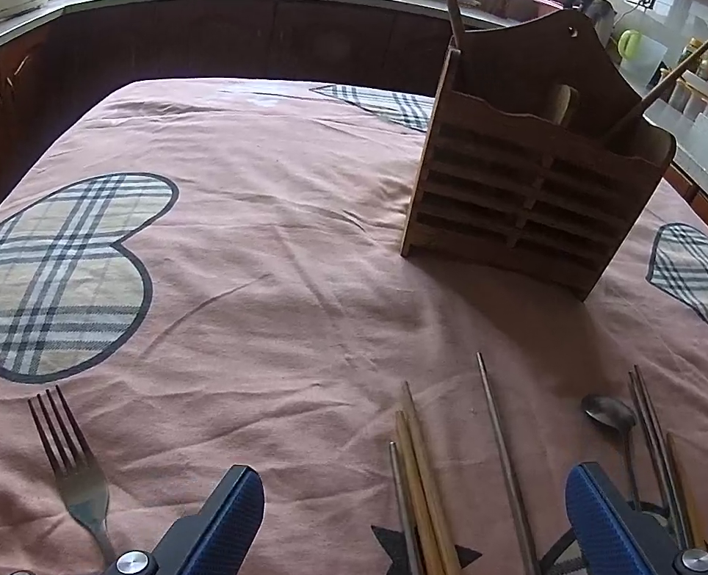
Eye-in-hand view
Along the camera's viewing axis, the surface at column 245, row 101 is 0.51 metres out.
The depth of the surface at column 630, row 43 is 1.20 metres.
For the surface at column 427, row 33 versus the surface at column 368, row 562, closer to the camera is the surface at column 368, row 562.
In this image, the depth of the surface at column 532, row 9 is roughly 1.63 metres.
A string stretched from the surface at column 391, row 386 to the surface at column 630, row 43 would measure 1.56 metres.
The real-world distance between the surface at column 368, row 562 and the surface at column 245, row 101 is approximately 0.49 metres.
